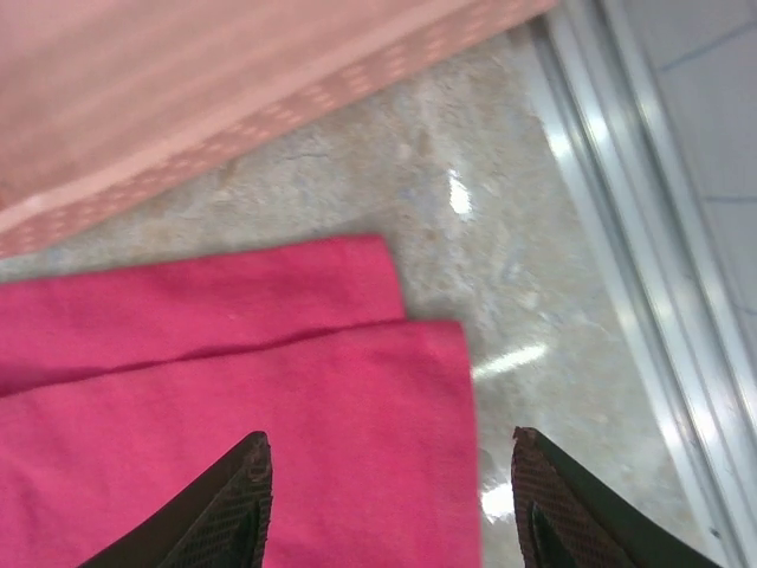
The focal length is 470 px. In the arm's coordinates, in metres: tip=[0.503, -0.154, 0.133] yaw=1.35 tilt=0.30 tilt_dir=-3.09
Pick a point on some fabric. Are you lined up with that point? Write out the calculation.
Fabric: at (361, 405)
Where the gripper would land: (411, 317)
Error right in the picture ≈ -0.025 m
Error up in the picture ≈ -0.044 m
Picture right, in the arm's axes = (cos(yaw), sin(yaw)) = (cos(1.35), sin(1.35)) = (0.219, 0.976)
Picture up, in the arm's axes = (-sin(yaw), cos(yaw)) = (-0.976, 0.219)
Move = error right · picture right + error up · picture up = -0.025 · (0.219, 0.976) + (-0.044) · (-0.976, 0.219) = (0.037, -0.034) m
Target = tip + move = (0.503, -0.154) + (0.037, -0.034) = (0.540, -0.188) m
Distance to move = √(0.037² + (-0.034)²) = 0.050 m
Lined up (within 0.02 m)? 0.050 ≥ 0.02, so no
